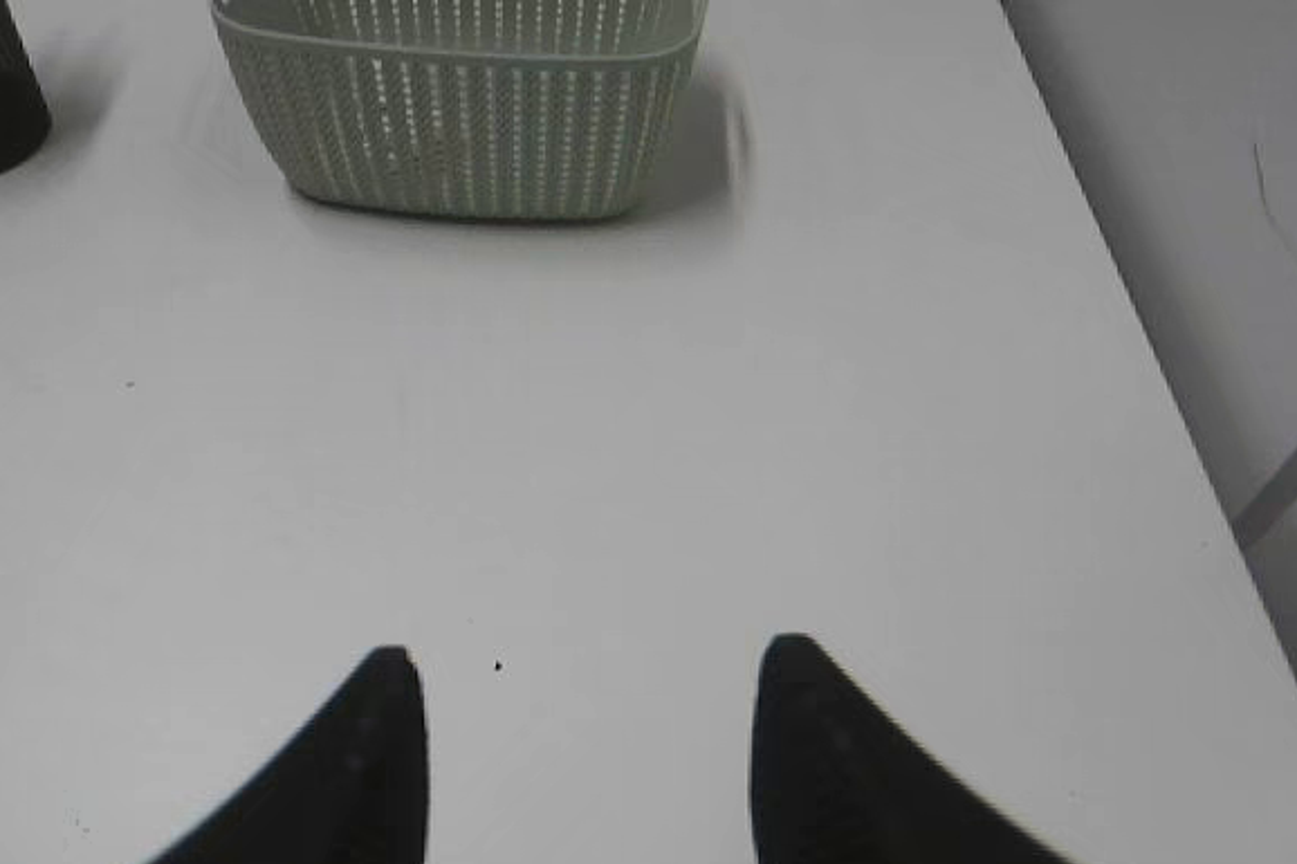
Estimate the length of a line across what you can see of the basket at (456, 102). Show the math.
Real size ≈ 18.1 cm
Opposite edges: (247, 111), (674, 111)
Size in pixels = 674 - 247 = 427 px
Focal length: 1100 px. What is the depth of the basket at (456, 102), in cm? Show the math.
Depth = focal length · real size / size in pixels = 1100 · 18.1 / 427 = 46.6 cm
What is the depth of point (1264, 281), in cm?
47.4
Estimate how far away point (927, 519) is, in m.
0.417
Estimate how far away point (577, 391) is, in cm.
44.9
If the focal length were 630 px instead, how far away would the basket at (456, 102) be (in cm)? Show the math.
Depth = focal length · real size / size in pixels = 630 · 18.1 / 427 = 26.7 cm
